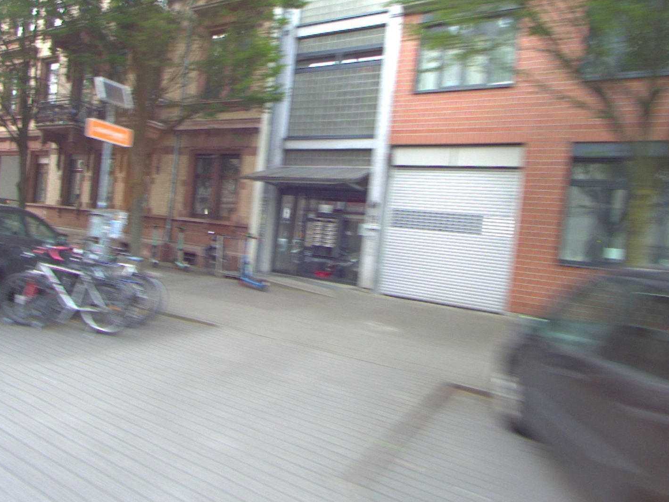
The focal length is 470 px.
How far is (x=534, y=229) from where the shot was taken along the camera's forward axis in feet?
34.8

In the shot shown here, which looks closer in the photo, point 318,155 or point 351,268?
point 318,155

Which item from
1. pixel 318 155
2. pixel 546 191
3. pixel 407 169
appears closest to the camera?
pixel 546 191

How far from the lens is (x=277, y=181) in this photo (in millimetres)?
11892

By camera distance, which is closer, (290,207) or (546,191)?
(546,191)

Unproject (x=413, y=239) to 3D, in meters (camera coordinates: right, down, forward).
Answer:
(1.98, -0.27, 12.01)

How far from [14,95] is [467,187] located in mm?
10891

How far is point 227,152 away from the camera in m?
14.7

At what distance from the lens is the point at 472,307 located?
37.0ft

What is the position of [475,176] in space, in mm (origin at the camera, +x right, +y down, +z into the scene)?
(3325, -1702, 11423)

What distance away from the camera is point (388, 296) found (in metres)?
12.2

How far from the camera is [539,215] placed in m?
10.6

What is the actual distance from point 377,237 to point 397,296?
1555 millimetres

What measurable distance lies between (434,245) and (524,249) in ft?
6.57

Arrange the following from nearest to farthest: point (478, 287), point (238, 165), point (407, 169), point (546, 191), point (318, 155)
point (546, 191), point (478, 287), point (407, 169), point (318, 155), point (238, 165)

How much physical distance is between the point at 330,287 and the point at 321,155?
3.82 meters

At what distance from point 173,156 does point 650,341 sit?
15.1 metres

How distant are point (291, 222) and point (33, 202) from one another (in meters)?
13.1

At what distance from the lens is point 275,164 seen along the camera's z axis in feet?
45.2

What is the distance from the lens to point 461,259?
1144 cm

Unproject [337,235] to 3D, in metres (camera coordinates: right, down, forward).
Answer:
(0.07, -0.42, 13.02)

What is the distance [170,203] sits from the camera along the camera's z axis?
1550 centimetres

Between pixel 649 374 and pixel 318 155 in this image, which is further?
pixel 318 155
